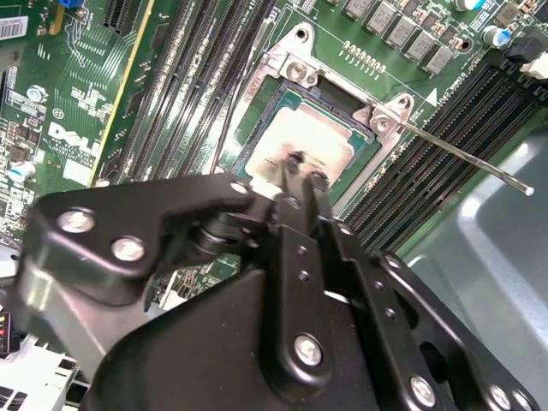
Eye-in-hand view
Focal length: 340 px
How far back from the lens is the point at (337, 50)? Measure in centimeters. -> It's roughly 14.4 cm from the lens.
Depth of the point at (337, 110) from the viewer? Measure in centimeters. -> Maybe 15.6 cm.
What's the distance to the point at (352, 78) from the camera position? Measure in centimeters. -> 15.0 cm or so.
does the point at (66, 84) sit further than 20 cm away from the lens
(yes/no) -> No.
